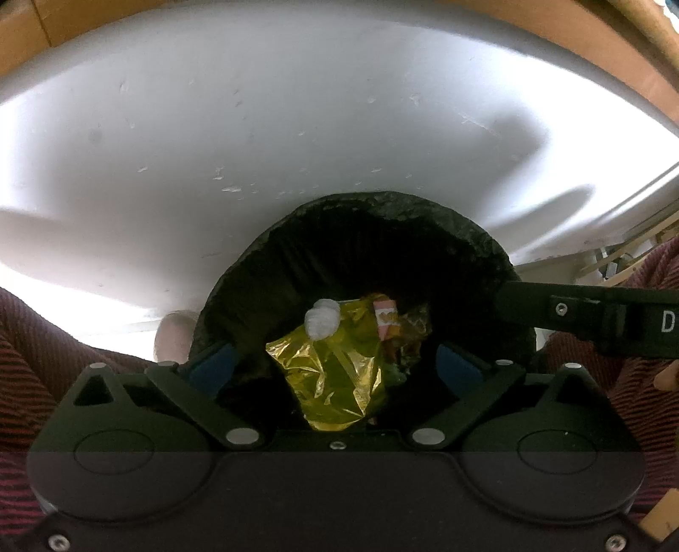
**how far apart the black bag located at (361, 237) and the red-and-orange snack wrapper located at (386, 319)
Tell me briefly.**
Looks like 9.8 cm.

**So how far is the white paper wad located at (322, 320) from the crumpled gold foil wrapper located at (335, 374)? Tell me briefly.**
Roughly 5.8 cm.

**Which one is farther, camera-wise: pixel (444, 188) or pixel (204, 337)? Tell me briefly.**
The farther one is pixel (444, 188).

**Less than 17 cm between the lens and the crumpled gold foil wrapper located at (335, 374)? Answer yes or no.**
No.

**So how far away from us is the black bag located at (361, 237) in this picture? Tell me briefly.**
Roughly 27.9 cm from the viewpoint.

